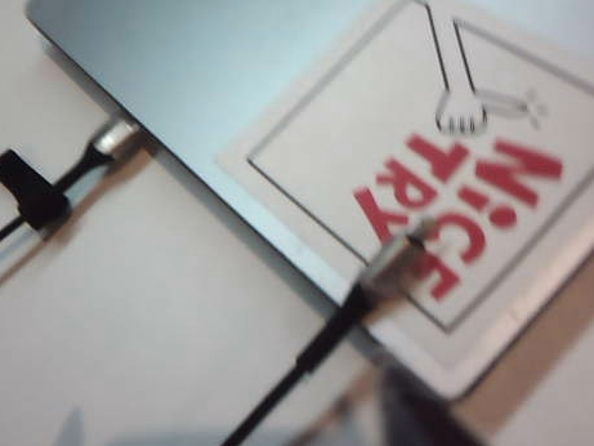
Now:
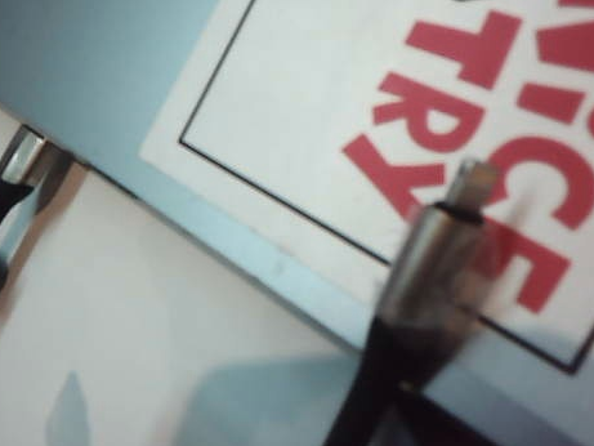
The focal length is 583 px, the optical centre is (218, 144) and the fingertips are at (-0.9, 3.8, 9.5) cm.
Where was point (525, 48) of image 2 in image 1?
[468, 167]
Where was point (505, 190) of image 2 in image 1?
[438, 236]
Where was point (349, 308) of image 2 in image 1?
[337, 280]
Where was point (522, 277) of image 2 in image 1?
[435, 281]
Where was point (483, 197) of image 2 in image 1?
[427, 237]
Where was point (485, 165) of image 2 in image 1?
[432, 221]
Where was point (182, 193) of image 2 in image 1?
[242, 193]
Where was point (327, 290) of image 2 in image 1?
[326, 268]
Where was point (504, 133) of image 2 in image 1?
[445, 207]
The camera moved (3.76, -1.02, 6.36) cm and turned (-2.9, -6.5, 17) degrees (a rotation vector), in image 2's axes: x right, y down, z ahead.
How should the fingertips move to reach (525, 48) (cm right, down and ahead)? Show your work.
In image 1: (468, 167)
Lens distortion: small
Without the rotation = (468, 167) rotated by (2.9, 6.5, -17) degrees = (541, 50)
Shift in x = 541 − 525 = 16 px
Pixels from centre = 541 − 218 = 323 px
Depth = (focal length × move right − pixels from centre × move ahead) / shift = (583 × 3.76 − 323 × 6.36) / 16 = (2192.08 − 2054.28) / 16 = 137.8 / 16 = 8.6 cm
Right of the camera = (x − centre x) × depth / focal length = (525 − 218) × 8.6 / 583 = 4.5 cm
Down from the camera = (y − centre y) × depth / focal length = (48 − 144) × 8.6 / 583 = -1.4 cm
Offset = (right, down, depth) − fingertips = (4.5, -1.4, 8.6) − (-0.9, 3.8, 9.5) = (5.4, -5.2, -0.9) cm
Would closing now pinch that exact spot? no
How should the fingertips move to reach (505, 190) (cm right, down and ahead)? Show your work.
In image 1: (438, 236)
Lens distortion: small
Without the rotation = (438, 236) rotated by (2.9, 6.5, -17) degrees = (529, 129)
Shift in y = 129 − 190 = -61 px
Pixels from centre = 129 − 144 = -15 px
Depth = (focal length × move down − pixels from centre × move ahead) / shift = (583 × (-1.02) − (-15) × 6.36) / (-61) = (-594.66 − (-95.4)) / (-61) = -499.26 / (-61) = 8.2 cm
Right of the camera = (x − centre x) × depth / focal length = (505 − 218) × 8.2 / 583 = 4.0 cm
Down from the camera = (y − centre y) × depth / focal length = (190 − 144) × 8.2 / 583 = 0.6 cm
Offset = (right, down, depth) − fingertips = (4.0, 0.6, 8.2) − (-0.9, 3.8, 9.5) = (4.9, -3.2, -1.3) cm
Would closing now pinch that exact spot? no
